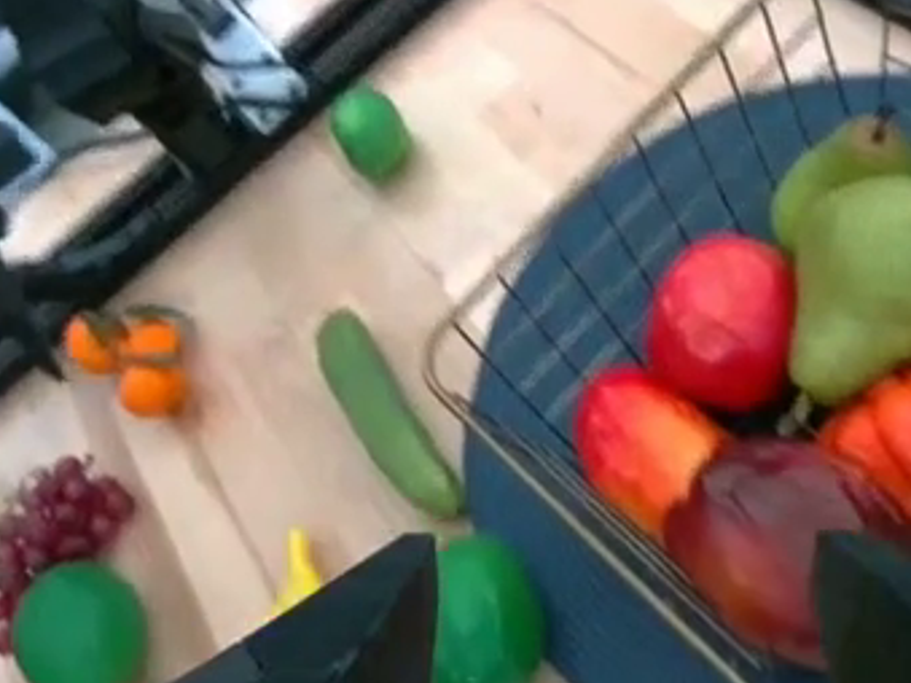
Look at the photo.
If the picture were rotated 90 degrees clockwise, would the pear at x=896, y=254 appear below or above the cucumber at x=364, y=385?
below
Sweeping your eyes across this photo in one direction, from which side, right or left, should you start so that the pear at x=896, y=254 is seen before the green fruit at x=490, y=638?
right
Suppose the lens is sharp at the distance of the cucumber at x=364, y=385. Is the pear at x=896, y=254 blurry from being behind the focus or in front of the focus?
in front of the focus
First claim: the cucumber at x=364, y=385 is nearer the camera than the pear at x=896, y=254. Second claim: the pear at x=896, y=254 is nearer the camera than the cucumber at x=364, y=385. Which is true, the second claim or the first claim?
the second claim
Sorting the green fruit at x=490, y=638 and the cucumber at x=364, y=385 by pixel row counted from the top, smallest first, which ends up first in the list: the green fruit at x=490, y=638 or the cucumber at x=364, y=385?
the cucumber
